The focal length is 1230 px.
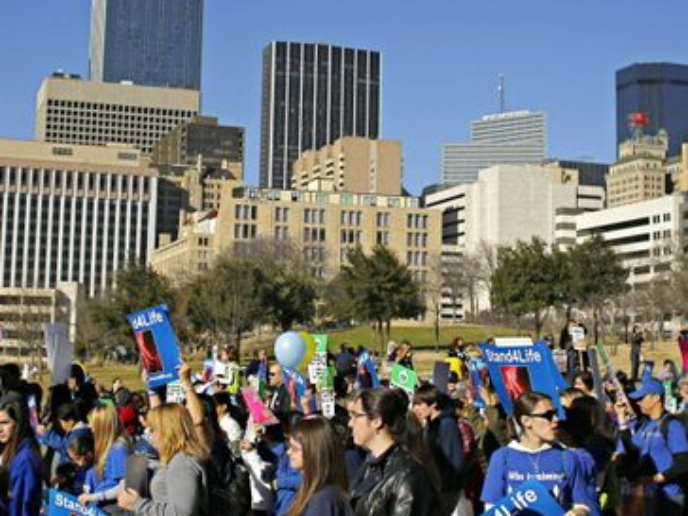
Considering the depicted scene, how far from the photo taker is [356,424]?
6.19 meters

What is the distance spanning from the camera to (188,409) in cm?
739

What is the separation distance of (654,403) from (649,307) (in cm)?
6439

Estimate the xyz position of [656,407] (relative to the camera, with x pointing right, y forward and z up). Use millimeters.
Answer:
(2618, 10424, -1247)

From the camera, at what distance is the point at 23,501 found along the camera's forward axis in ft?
27.7

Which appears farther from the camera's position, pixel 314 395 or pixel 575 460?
pixel 314 395

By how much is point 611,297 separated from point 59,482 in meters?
65.8

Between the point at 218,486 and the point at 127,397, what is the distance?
680cm

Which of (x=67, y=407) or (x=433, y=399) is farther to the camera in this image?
(x=67, y=407)

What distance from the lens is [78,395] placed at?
15.3 m

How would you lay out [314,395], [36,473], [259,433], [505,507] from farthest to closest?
[314,395] > [259,433] > [36,473] > [505,507]

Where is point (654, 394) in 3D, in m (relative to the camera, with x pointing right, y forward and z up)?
(2.61, 10.43, -1.14)

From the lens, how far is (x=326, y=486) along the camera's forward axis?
6161 millimetres

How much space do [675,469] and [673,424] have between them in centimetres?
36

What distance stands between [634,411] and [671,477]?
8.53 feet

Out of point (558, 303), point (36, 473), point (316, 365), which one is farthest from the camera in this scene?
point (558, 303)

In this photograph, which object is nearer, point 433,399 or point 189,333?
point 433,399

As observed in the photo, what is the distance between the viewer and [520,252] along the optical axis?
70074 mm

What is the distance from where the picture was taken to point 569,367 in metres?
29.2

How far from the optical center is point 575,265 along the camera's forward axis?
67.5 m

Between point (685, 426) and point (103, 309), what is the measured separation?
62629 mm

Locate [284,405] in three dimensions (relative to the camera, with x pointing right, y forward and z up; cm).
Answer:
(-81, 1666, -199)

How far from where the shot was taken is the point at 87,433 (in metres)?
10.3
